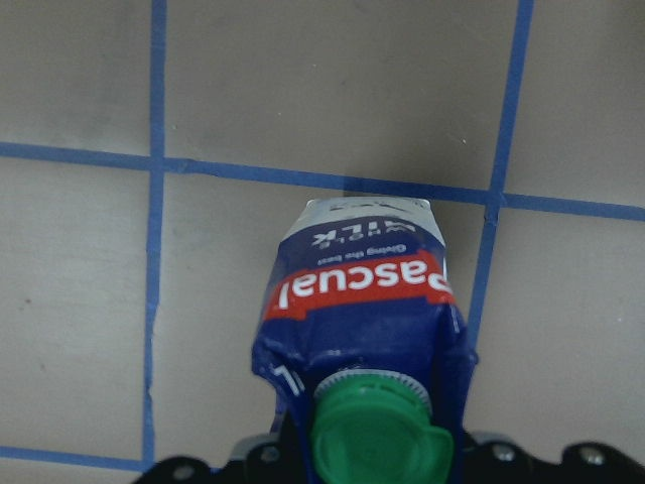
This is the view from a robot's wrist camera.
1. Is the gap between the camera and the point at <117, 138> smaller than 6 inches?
No
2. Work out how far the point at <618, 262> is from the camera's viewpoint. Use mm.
It's about 338 millimetres away.
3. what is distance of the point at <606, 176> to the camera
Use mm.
325 millimetres.
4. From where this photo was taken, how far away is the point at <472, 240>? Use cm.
It's roughly 33.5 centimetres from the lens.
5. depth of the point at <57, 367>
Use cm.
It's roughly 35.6 centimetres from the lens.
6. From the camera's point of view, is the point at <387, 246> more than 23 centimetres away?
No
